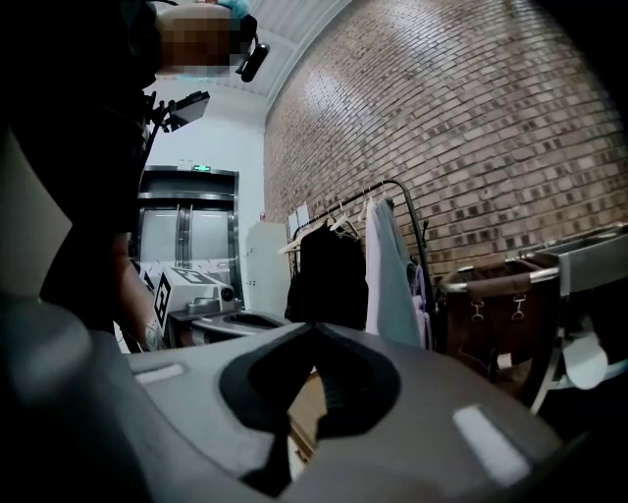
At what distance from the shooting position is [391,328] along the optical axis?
39.9 cm

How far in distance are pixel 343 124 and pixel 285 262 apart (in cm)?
167.8

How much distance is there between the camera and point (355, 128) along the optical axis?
3.298 feet

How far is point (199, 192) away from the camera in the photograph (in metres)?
2.237

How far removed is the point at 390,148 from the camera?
0.805 m

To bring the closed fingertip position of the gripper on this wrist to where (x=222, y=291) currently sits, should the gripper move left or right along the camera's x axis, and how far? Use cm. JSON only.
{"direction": "left", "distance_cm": 12.0}

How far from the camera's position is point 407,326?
0.366 m

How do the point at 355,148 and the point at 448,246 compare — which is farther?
the point at 355,148

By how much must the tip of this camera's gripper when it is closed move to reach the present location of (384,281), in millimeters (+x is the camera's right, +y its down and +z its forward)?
(219, 41, 328)

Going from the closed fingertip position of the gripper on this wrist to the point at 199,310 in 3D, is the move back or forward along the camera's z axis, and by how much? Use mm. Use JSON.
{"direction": "forward", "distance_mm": 32}

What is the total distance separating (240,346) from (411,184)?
0.988m

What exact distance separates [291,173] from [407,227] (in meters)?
1.680

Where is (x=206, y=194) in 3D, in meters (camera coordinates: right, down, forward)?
(-2.014, -1.053, 2.280)

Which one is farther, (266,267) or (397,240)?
(266,267)

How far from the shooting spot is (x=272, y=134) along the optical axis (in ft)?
8.536

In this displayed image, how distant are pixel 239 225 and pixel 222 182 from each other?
987 mm

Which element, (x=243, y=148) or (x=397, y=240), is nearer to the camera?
(x=397, y=240)

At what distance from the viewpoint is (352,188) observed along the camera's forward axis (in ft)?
3.566

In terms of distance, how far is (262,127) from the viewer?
308.6cm

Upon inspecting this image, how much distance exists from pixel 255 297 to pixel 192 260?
137.5 cm

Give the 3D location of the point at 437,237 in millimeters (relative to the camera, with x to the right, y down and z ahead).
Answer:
(625, -72, 641)

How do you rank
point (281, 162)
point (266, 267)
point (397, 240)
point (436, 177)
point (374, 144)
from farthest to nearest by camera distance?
1. point (281, 162)
2. point (266, 267)
3. point (374, 144)
4. point (436, 177)
5. point (397, 240)

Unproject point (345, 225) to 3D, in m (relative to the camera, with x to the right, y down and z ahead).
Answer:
(0.185, -0.159, 0.902)

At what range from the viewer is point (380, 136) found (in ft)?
2.772

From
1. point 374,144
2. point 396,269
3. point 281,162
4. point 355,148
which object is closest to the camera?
point 396,269

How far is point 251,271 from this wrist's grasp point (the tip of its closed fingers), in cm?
208.5

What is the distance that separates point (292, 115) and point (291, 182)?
1.262m
